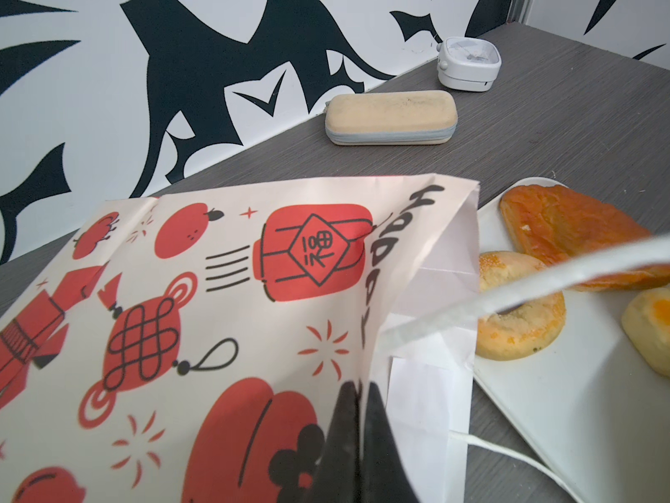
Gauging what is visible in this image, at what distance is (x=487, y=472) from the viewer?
7.51 inches

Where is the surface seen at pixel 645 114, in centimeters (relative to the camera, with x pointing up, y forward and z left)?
(17.8, 34.9, -43.3)

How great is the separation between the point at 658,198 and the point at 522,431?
0.29m

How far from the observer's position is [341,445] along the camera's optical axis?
0.07 m

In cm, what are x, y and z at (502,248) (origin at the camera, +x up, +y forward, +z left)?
(0.3, 27.6, -17.3)

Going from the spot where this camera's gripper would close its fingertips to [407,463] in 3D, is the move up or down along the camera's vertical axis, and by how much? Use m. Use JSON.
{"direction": "down", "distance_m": 0.069}

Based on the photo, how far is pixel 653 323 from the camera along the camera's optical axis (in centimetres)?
18.9

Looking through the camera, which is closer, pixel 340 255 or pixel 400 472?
pixel 400 472

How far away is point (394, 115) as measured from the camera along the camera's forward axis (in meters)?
0.35

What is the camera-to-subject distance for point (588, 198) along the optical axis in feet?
0.80

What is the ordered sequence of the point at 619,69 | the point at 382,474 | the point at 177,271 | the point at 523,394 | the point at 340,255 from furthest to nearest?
the point at 619,69 → the point at 523,394 → the point at 177,271 → the point at 340,255 → the point at 382,474

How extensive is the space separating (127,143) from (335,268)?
379mm

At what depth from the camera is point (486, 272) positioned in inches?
8.87

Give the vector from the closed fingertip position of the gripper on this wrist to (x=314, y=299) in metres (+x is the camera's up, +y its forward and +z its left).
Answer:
(0.024, 0.056, 0.017)

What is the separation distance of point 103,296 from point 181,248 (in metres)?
0.06

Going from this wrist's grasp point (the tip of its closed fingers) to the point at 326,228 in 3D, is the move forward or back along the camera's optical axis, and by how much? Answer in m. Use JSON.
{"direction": "forward", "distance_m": 0.067}

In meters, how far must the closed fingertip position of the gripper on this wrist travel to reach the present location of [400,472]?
0.03

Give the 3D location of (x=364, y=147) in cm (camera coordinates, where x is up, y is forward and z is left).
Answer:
(13.8, 39.1, -4.3)

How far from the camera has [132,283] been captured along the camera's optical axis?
0.625ft

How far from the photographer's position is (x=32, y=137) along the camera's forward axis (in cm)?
33.5

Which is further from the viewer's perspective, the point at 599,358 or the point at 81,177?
the point at 81,177

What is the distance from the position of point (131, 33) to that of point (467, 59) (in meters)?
0.44

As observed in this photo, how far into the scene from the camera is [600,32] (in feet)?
1.59

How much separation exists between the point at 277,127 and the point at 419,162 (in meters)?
0.25

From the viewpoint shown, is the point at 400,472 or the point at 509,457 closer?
the point at 400,472

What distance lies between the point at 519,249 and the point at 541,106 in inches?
10.56

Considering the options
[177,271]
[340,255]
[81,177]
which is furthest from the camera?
[81,177]
